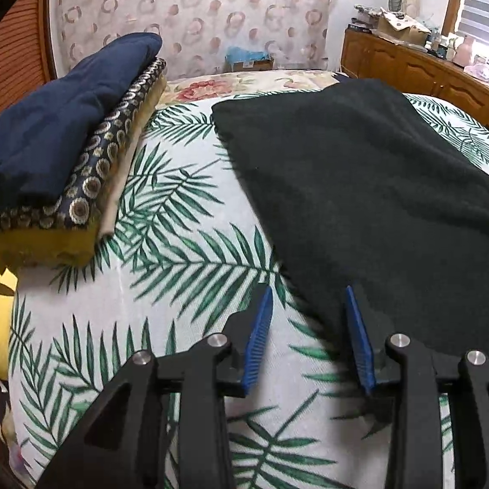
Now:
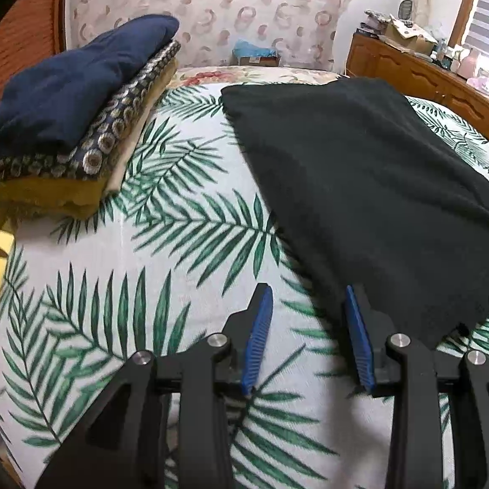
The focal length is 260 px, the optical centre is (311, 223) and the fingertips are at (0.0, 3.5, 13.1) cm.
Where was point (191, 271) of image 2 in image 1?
[195, 320]
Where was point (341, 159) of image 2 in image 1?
[344, 177]
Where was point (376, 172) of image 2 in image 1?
[380, 188]
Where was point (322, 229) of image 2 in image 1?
[326, 258]
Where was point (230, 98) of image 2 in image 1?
[221, 117]
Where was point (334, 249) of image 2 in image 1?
[339, 276]
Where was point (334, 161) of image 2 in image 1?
[336, 181]
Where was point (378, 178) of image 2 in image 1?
[383, 194]
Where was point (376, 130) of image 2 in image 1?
[378, 139]
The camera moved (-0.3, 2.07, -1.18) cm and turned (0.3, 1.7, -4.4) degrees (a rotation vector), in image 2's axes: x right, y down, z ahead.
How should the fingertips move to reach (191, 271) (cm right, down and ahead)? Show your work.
In image 1: (195, 320)
Lens distortion: too large to triangulate
Depth ≈ 13.0 cm
Right of the camera ≈ -6.6 cm
Down from the camera ≈ 2.6 cm
Offset = (right, down, depth) - fingertips = (-6.6, 2.6, 13.0) - (0.0, 3.5, 13.1) = (-6.6, -0.9, -0.1) cm
Between the fingers? no
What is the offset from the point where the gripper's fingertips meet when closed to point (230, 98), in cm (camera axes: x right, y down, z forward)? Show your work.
In image 1: (221, 117)
Lens distortion: too large to triangulate
Depth ≈ 27.3 cm
Right of the camera ≈ -9.6 cm
Down from the camera ≈ -14.8 cm
Offset = (right, down, depth) - fingertips = (-9.6, -14.8, 27.3) - (0.0, 3.5, 13.1) = (-9.6, -18.3, 14.2) cm
Between the fingers? no
